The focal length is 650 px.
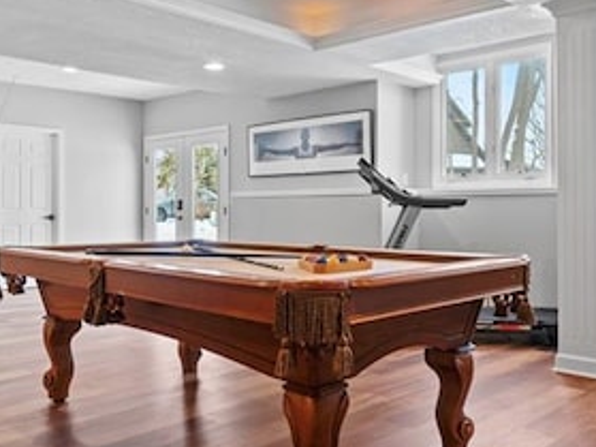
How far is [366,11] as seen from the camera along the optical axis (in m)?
4.78

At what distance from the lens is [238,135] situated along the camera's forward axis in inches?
303

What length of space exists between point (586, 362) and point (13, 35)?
4.37m

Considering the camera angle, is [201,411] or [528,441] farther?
[201,411]

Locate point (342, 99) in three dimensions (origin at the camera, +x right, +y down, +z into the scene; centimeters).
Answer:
(46, -124, 646)

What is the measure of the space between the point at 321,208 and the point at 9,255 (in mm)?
3698

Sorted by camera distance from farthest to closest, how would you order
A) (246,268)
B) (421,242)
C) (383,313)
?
(421,242)
(246,268)
(383,313)

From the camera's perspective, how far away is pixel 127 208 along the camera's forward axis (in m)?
9.29

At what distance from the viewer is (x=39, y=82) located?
814 centimetres

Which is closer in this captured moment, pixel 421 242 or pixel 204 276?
pixel 204 276

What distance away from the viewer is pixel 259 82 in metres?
6.38

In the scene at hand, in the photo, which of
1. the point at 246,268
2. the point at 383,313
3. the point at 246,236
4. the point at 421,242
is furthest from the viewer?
the point at 246,236

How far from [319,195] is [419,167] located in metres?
1.06

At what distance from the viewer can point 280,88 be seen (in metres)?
6.70

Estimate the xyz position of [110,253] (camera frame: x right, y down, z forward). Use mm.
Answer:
(-966, 150, 3471)

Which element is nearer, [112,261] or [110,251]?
[112,261]

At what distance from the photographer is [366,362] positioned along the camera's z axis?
7.12ft

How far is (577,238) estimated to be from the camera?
12.6ft

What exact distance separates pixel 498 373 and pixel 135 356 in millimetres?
2366

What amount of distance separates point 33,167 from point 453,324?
7173 mm

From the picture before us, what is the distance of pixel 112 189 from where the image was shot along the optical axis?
29.9 feet

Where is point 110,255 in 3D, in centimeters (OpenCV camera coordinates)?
(-92, 15, 332)

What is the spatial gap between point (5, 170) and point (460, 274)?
7207 millimetres
